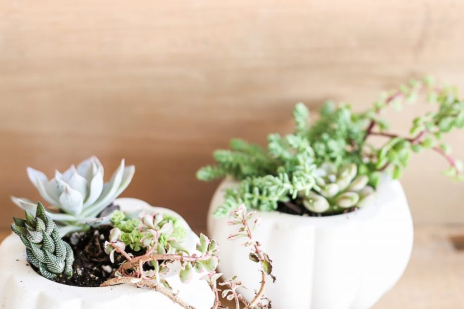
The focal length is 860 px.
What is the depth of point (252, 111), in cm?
65.1
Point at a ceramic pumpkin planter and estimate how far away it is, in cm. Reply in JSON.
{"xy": [329, 255], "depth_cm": 54.8}
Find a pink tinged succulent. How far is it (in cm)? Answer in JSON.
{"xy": [78, 191], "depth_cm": 52.5}
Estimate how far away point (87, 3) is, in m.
0.604
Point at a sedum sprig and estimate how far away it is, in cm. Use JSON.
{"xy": [192, 266], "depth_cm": 48.7}
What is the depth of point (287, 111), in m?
0.652
